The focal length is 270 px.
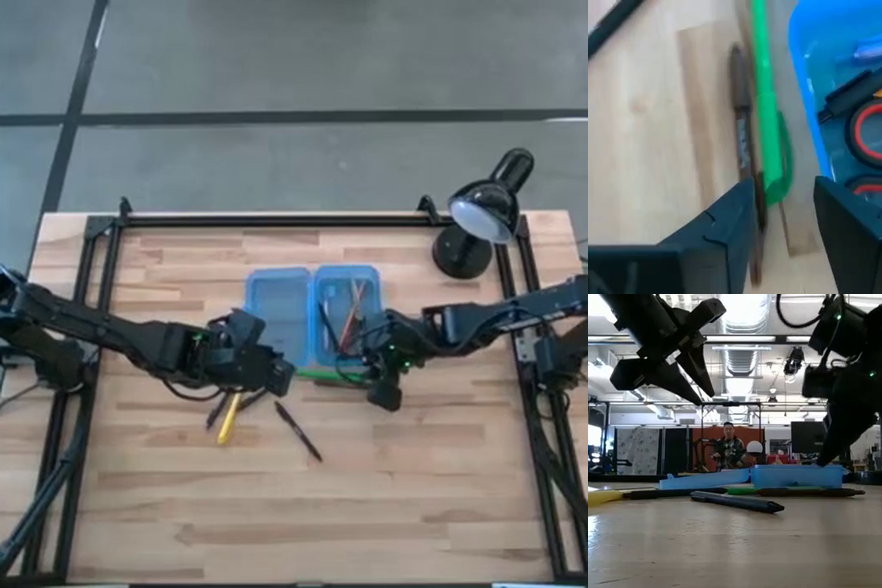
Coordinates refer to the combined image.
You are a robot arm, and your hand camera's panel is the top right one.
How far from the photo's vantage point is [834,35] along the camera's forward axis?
0.152m

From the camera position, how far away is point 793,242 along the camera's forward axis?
14.4 cm

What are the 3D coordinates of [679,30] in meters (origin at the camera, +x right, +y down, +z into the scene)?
(-0.037, -0.078, 0.183)

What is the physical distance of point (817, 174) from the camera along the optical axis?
147 mm

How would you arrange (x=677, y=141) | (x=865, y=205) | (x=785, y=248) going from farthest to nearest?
(x=677, y=141) → (x=785, y=248) → (x=865, y=205)

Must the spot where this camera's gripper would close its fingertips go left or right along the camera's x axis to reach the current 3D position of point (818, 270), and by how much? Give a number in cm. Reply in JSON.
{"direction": "right", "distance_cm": 2.2}

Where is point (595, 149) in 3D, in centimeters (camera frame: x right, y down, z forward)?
(-8.8, 0.2, 18.0)

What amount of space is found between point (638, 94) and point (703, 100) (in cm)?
4.5

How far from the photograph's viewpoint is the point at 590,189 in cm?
17.5

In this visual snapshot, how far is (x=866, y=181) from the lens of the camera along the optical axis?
0.132 meters

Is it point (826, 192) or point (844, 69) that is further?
point (844, 69)

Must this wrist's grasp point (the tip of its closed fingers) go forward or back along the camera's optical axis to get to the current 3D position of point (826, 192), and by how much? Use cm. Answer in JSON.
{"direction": "back", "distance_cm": 1.9}

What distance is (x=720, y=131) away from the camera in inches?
6.46

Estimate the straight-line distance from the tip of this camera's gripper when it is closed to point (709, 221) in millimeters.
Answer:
48

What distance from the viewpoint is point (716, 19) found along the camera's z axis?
0.586 ft

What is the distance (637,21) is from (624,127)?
2.97 inches

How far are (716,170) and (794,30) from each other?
0.094 metres

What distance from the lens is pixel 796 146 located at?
0.499 feet

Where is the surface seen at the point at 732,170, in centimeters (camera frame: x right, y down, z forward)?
(-0.1, 1.4, 15.8)

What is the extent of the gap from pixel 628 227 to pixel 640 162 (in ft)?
0.128

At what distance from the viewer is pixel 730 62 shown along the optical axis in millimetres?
169

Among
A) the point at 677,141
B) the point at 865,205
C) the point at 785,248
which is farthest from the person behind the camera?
the point at 677,141

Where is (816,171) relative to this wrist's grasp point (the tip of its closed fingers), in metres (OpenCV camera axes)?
(0.023, -0.004, 0.040)

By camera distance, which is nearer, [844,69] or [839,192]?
[839,192]

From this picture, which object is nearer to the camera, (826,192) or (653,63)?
(826,192)

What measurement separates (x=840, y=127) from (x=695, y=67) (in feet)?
0.322
